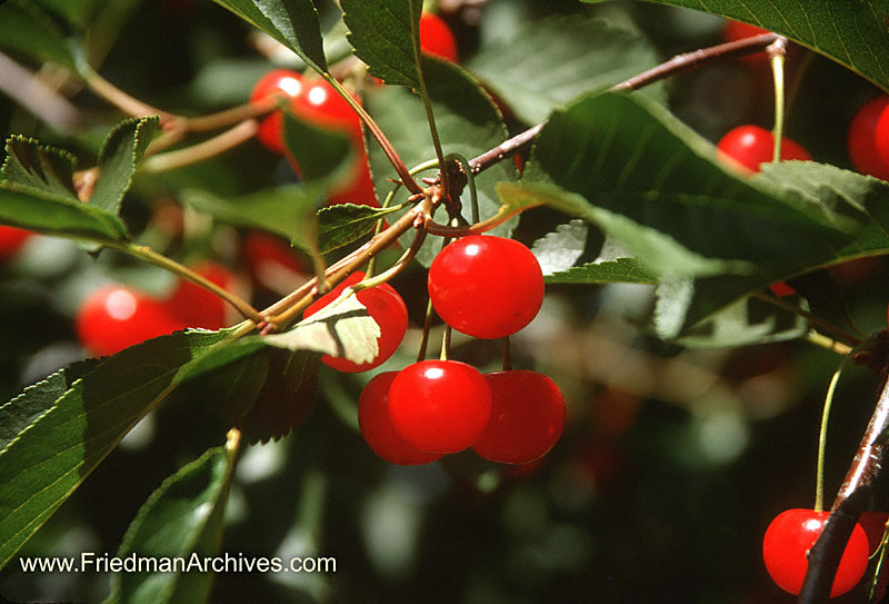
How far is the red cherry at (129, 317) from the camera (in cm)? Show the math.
Edge pixels: (77, 334), (165, 302)
Physical size ≈ 2.0 cm
Apparent size = sqrt((165 - 77)^2 + (334 - 302)^2) = 94 px
Focal length ≈ 2460 px
Depth = focal length * physical size / apparent size = 2460 * 2.0 / 94 = 52.3 cm
